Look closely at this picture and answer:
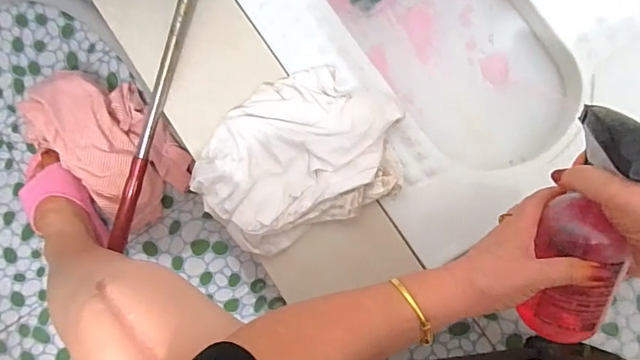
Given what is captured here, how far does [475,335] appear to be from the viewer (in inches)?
27.09

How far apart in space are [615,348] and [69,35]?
104.7 cm

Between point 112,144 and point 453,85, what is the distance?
0.567 meters

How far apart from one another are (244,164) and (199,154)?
72mm

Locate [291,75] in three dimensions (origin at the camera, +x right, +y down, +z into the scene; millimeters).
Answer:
(-40, -148, 614)

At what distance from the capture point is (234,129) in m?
0.600

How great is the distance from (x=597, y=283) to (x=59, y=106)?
29.38 inches

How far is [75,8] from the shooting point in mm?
772

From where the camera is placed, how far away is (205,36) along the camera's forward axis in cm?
64.6

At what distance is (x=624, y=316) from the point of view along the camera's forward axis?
0.666m

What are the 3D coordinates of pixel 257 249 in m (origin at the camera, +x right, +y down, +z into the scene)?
(-0.087, 0.095, 0.596)

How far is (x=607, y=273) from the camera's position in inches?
13.49

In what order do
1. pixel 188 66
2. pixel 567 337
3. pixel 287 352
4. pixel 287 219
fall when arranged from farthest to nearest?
pixel 188 66 → pixel 287 219 → pixel 567 337 → pixel 287 352

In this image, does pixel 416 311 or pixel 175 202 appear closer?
pixel 416 311

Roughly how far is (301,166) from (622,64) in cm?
44.8

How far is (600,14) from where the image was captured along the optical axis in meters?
0.581

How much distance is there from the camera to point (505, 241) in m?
0.361

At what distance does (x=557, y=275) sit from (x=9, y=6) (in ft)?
3.194

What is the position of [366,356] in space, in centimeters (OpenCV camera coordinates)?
(3.5, 13.2, 32.4)

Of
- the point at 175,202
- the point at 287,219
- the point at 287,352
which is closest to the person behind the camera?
the point at 287,352

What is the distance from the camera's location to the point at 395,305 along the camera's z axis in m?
0.338

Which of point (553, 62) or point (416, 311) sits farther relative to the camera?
point (553, 62)

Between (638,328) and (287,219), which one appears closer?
(287,219)
